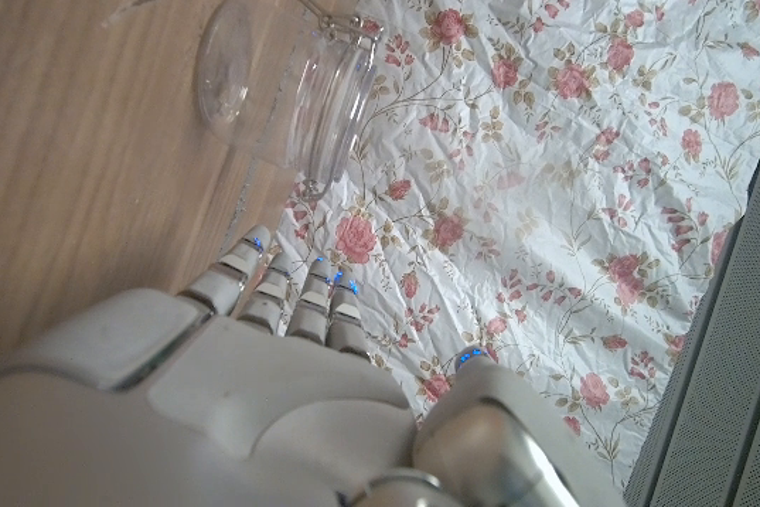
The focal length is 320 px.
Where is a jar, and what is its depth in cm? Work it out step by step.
Location: (303, 74)
Edge pixels: (200, 55), (360, 119)
Span in the image = sqrt((360 - 200)**2 + (119 - 55)**2) = 172 px
Actual span ~ 8.9 cm
Depth = focal length * actual span / span in the image = 320 * 8.9 / 172 = 16.6 cm
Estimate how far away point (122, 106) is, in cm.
12.5
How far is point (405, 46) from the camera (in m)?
0.568
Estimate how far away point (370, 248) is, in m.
0.588
